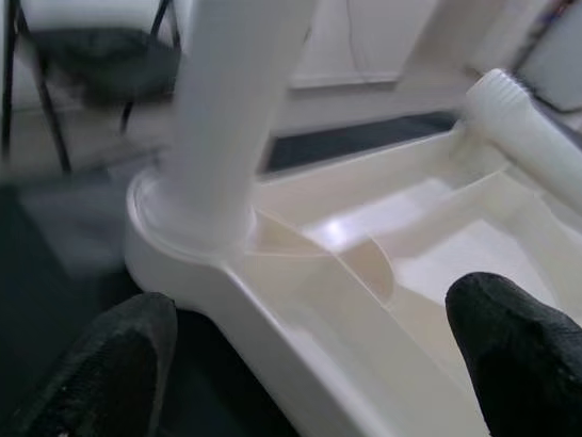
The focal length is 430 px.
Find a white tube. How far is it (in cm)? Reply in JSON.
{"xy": [246, 42], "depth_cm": 14.4}
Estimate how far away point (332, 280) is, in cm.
22.4
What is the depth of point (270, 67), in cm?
15.2
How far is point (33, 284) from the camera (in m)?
0.205
